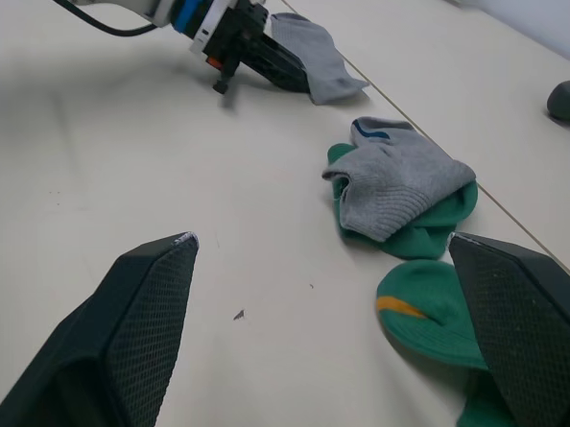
Of the two, the spot at pixel (87, 272) and the spot at pixel (355, 152), which one is farther back?
a. the spot at pixel (87, 272)
b. the spot at pixel (355, 152)
b
Checking: how far is the spot at pixel (182, 106) from my camera right now?
a. 31.6 centimetres
b. 68.0 centimetres
c. 21.6 centimetres
d. 46.4 centimetres
a
Tell me how far into the scene the spot at pixel (433, 213) sits, measured from the camera.
a. 53.9 centimetres
b. 114.2 centimetres
c. 25.4 centimetres
d. 242.2 centimetres
c
Which one's nearer, the spot at pixel (150, 416) or the spot at pixel (294, 218)?
a. the spot at pixel (294, 218)
b. the spot at pixel (150, 416)
b
I'm checking: the spot at pixel (368, 187) further than 11 centimetres from the camera?
a. Yes
b. No
a
how far the spot at pixel (182, 106) from the spot at pixel (294, 218)
a. 24.5 centimetres
b. 14.8 centimetres
b
Estimate how far the spot at pixel (368, 187) lies from the spot at pixel (150, 416) in the physical scene.
a. 19.1 centimetres
b. 29.0 centimetres
a
Quick check: how far is the spot at pixel (87, 272) from the spot at pixel (355, 152)?
a. 10.3 centimetres
b. 18.0 centimetres
c. 31.5 centimetres
b
